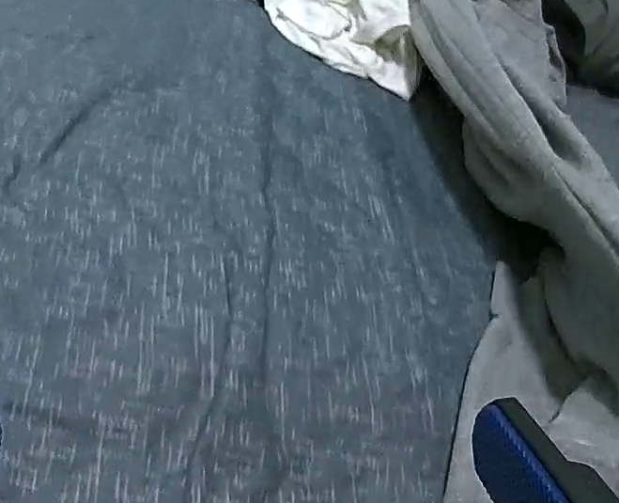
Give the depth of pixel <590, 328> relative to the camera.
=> about 13.4 in
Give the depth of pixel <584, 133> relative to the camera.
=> about 30.5 in
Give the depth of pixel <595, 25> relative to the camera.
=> about 33.6 in
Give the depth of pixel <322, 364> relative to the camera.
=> about 12.1 in
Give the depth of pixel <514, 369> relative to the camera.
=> about 14.2 in
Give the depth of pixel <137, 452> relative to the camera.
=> about 9.1 in
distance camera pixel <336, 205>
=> about 16.5 in
